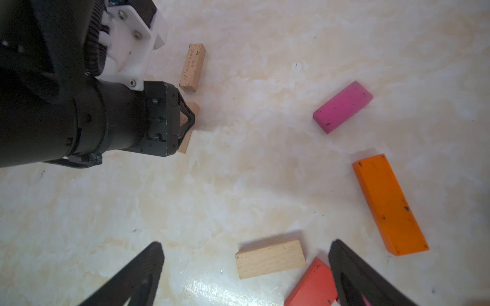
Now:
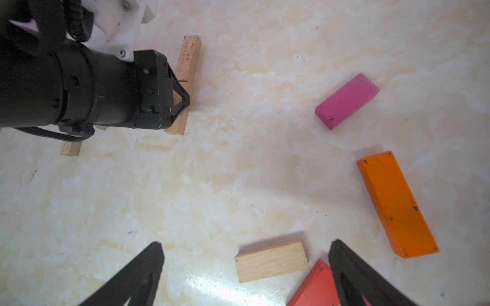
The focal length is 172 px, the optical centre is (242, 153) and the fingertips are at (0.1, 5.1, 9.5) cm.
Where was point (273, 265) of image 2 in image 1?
[271, 262]
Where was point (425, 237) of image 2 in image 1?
[415, 235]
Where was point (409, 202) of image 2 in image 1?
[401, 202]
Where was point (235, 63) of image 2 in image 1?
[238, 70]
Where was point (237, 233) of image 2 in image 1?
[238, 232]
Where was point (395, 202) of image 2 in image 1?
[388, 203]
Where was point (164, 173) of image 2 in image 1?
[169, 174]
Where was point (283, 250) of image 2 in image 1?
[281, 248]
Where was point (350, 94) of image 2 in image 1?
[345, 100]
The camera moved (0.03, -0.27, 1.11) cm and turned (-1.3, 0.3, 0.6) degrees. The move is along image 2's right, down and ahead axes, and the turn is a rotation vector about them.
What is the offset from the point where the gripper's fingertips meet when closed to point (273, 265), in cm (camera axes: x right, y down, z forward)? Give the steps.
Match in image 1: (271, 262)
Lens distortion: small
Without the rotation = (271, 262) rotated by (1.3, -0.3, -0.6) degrees = (271, 256)
Disparity in y = 256 - 265 = -9 px, too small to triangulate
Estimated depth ~ 18.0 cm
Right of the camera ~ 3.2 cm
Down from the camera ~ 11.0 cm
Offset = (right, down, depth) - fingertips = (3.2, 11.0, 18.0) - (0.1, 5.1, 9.5) = (3.1, 5.9, 8.5) cm
Between the fingers? no
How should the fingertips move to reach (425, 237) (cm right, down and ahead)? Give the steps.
Match in image 1: (415, 235)
Lens distortion: small
Without the rotation = (415, 235) rotated by (1.3, -0.3, -0.6) degrees = (412, 228)
Disparity in x = 412 - 425 = -13 px
Pixels from centre = 412 - 242 = 170 px
Depth = (focal length * move right - pixels from centre * move ahead) / disparity = (172 * 0.03 - 170 * 1.11) / (-13) = (5.16 - 188.7) / (-13) = -183.54 / (-13) = 14.1 cm
Right of the camera ~ 15.0 cm
Down from the camera ~ 6.5 cm
Offset = (right, down, depth) - fingertips = (15.0, 6.5, 14.1) - (0.1, 5.1, 9.5) = (14.9, 1.4, 4.6) cm
Between the fingers? no
